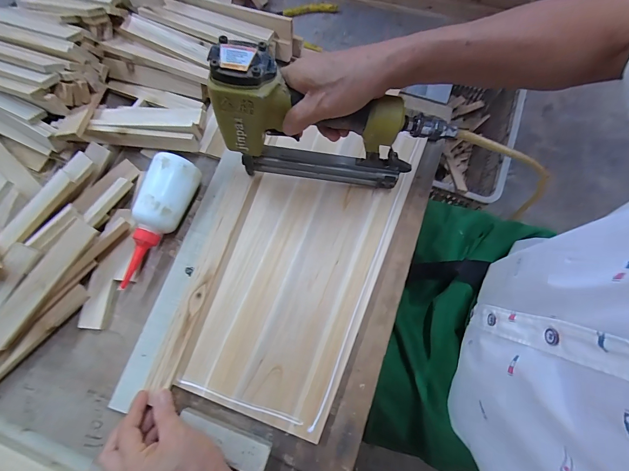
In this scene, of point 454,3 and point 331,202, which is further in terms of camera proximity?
point 454,3

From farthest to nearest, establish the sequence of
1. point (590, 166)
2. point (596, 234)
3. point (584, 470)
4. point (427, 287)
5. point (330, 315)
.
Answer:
1. point (590, 166)
2. point (427, 287)
3. point (330, 315)
4. point (596, 234)
5. point (584, 470)

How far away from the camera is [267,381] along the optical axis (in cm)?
35.8

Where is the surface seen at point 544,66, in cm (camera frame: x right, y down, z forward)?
(20.1, -14.8, 27.3)

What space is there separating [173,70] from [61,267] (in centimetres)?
31.2

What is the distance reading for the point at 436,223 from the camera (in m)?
0.490

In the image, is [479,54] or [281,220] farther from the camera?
[281,220]

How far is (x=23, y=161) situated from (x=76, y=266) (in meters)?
0.228

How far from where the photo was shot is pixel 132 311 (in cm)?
39.1

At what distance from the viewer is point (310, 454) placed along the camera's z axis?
346 millimetres

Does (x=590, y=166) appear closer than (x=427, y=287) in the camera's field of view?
No

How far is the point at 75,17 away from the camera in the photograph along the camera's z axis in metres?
0.467

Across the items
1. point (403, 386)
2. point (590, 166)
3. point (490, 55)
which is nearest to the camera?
point (490, 55)

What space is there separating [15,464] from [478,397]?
0.504 meters

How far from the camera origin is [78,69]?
1.447 feet

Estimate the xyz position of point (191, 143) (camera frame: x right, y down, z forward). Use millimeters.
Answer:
(-175, -131, 442)

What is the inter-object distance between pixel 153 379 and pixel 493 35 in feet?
1.578

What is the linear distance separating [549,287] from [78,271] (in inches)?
19.38

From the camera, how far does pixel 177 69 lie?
0.460 meters

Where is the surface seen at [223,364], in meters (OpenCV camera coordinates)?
(-0.105, 0.149, 0.359)

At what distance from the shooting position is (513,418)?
24.1 centimetres

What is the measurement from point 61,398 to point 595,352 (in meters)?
0.511

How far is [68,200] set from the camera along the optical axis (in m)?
0.402
